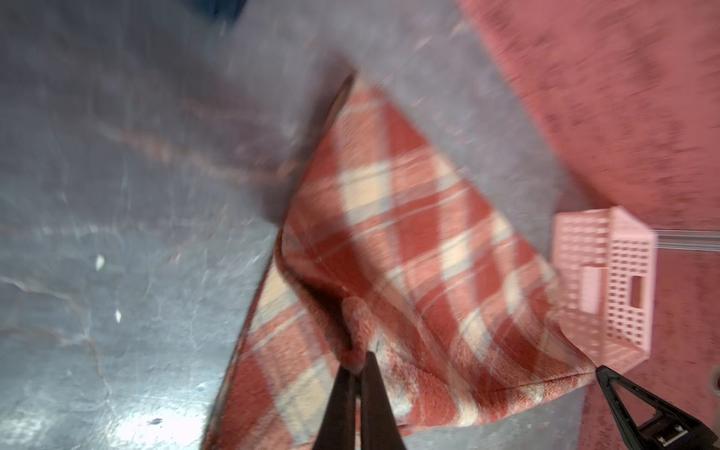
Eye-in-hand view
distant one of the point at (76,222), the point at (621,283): The point at (621,283).
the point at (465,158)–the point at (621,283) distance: 600 mm.
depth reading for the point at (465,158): 314 mm.
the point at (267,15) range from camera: 181 mm.
